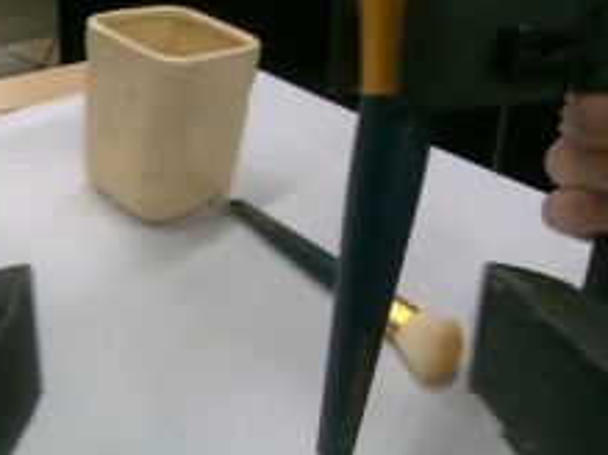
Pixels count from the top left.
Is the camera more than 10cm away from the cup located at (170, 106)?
yes
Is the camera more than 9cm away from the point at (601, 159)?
yes
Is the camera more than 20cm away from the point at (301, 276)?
yes
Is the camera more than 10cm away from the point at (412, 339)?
yes
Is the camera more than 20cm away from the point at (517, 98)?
no
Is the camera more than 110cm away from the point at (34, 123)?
no
